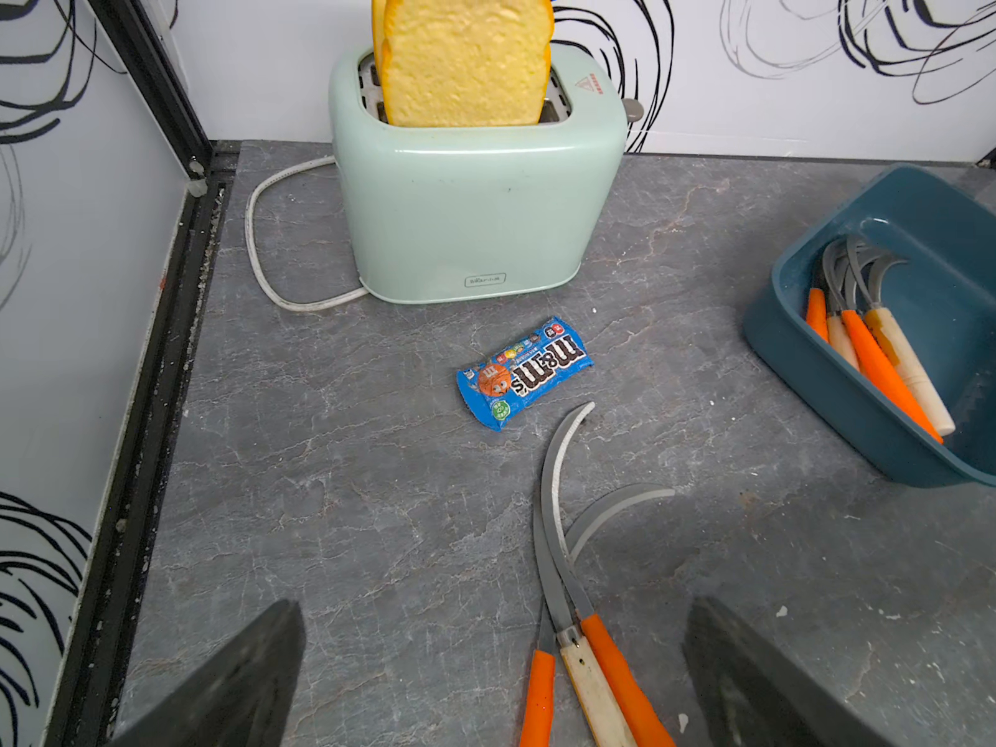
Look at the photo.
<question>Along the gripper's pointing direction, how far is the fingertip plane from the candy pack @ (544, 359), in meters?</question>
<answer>About 0.289 meters.</answer>
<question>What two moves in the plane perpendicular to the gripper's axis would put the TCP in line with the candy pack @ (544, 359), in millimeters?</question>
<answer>48 millimeters right, 73 millimeters down.</answer>
